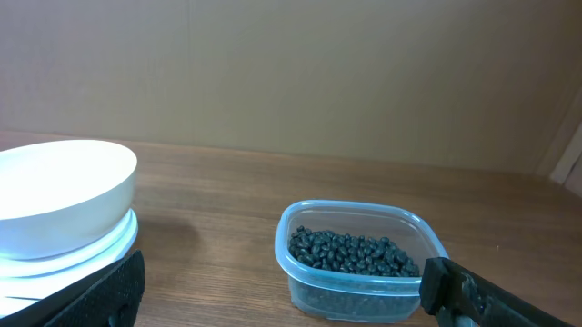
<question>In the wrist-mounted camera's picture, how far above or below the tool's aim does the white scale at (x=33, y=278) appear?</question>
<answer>down: 14.0 cm</answer>
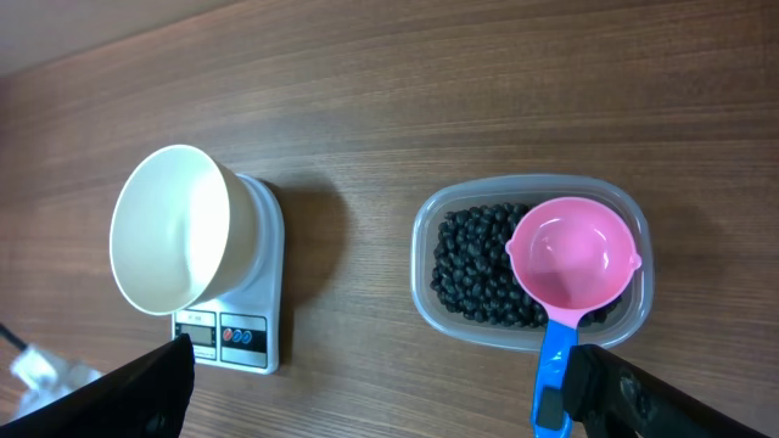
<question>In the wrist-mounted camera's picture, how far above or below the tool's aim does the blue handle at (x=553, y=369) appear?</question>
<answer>down: 12.0 cm</answer>
